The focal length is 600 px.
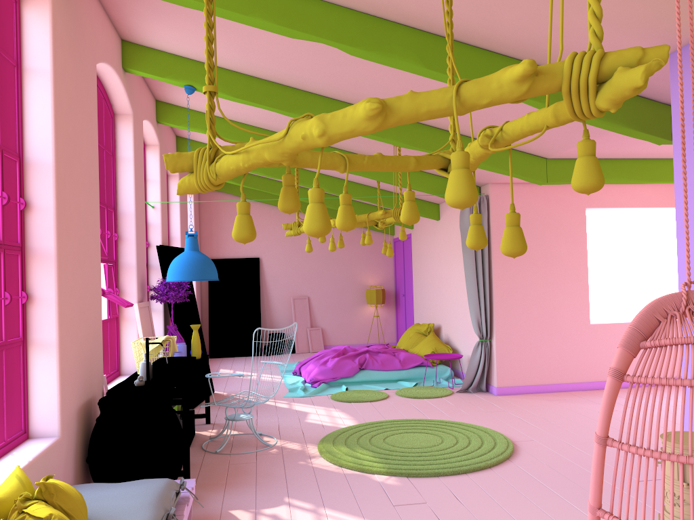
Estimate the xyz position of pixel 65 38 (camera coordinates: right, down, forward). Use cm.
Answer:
(-197, -159, 419)

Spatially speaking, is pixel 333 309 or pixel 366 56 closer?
pixel 366 56

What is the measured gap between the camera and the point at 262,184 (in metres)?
12.0

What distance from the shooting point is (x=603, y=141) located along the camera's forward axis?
5851 mm

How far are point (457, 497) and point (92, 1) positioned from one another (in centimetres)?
491

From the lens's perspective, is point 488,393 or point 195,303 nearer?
point 488,393

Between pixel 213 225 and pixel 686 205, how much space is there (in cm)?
1238

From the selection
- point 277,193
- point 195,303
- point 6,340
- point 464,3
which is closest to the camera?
point 6,340

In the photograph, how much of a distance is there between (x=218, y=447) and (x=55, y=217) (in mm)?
3112

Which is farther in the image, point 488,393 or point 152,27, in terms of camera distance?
point 488,393

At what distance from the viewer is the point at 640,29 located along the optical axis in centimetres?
369

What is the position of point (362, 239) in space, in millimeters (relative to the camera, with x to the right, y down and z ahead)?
(229, -397, 8636)

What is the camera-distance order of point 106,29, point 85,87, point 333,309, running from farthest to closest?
point 333,309 > point 106,29 > point 85,87

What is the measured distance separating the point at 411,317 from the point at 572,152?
23.0 ft

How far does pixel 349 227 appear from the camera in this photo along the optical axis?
276 cm

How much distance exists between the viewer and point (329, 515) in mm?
4253

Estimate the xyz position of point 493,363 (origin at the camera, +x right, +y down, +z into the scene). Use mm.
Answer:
(2037, 1348, 8345)

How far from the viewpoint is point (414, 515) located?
4211 mm

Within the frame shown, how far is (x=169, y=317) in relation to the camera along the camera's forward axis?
8.67 meters

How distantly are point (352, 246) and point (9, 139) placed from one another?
34.8 ft

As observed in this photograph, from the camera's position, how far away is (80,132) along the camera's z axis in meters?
4.50

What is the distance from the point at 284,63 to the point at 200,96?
6.95 feet

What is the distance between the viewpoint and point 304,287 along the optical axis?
549 inches
